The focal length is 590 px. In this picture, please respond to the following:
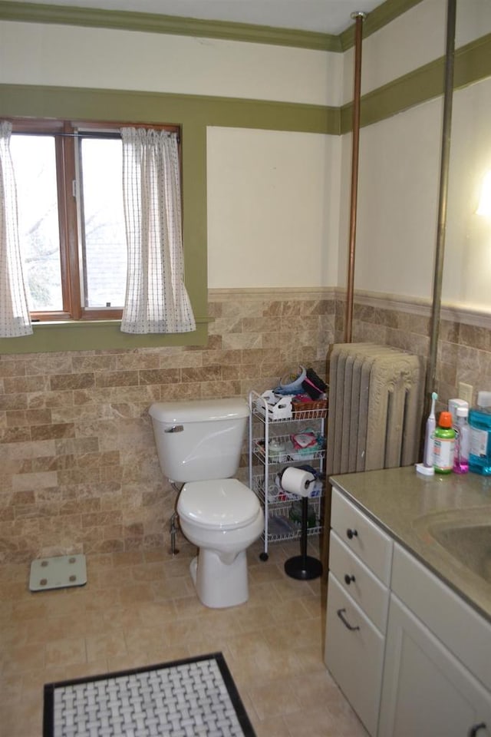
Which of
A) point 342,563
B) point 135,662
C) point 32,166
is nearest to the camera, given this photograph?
point 342,563

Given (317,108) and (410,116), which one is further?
(317,108)

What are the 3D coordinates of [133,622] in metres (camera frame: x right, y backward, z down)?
(-0.47, -2.50, 1.07)

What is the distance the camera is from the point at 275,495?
3.04 m

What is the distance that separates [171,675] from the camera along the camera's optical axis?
2.19 meters

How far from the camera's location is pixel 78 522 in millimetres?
2949

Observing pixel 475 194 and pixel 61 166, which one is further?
pixel 61 166

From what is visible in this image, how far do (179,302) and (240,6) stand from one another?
51.2 inches

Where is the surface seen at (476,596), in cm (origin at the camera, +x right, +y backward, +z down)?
(50, -129, 50)

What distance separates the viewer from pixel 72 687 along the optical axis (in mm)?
2133

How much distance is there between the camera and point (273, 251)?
2990mm

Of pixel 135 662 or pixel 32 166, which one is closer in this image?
pixel 135 662

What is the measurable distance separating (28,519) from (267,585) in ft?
3.91

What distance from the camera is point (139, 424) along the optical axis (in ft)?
9.66

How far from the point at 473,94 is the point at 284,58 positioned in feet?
3.81

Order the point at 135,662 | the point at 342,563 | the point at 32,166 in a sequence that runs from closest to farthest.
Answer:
the point at 342,563, the point at 135,662, the point at 32,166

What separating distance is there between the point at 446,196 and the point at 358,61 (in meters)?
0.92

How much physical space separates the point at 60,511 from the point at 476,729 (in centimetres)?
217

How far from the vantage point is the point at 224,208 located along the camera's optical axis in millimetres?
2881

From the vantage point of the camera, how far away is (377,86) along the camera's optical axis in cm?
260

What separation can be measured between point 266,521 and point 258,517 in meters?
0.42

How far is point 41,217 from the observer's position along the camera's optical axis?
8.99 feet

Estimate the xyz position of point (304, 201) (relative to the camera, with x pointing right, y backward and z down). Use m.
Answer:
(0.30, -2.99, -0.84)
